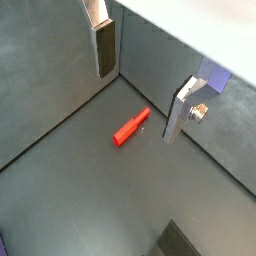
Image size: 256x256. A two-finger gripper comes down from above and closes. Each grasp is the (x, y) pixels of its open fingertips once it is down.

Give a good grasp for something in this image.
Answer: [[126, 120], [138, 136]]

